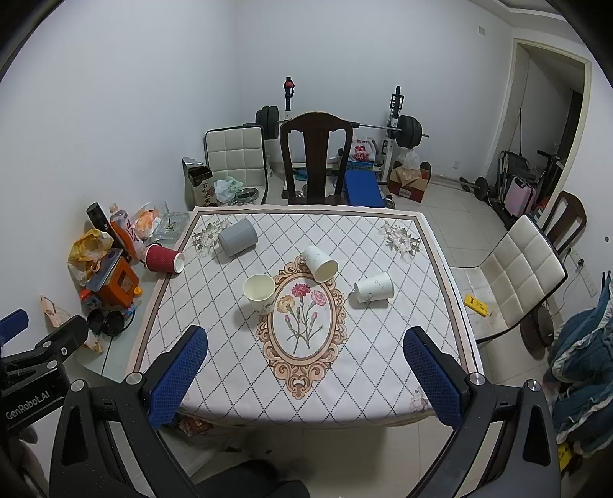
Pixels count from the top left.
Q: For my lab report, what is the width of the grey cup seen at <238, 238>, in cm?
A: 11.1 centimetres.
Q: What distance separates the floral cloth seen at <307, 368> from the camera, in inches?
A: 19.2 inches.
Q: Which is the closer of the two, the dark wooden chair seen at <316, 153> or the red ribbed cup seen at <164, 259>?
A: The red ribbed cup.
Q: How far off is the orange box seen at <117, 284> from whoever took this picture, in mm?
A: 527 millimetres.
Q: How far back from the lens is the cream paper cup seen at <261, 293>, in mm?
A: 549 millimetres.
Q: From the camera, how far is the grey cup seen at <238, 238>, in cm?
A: 67.1 centimetres.
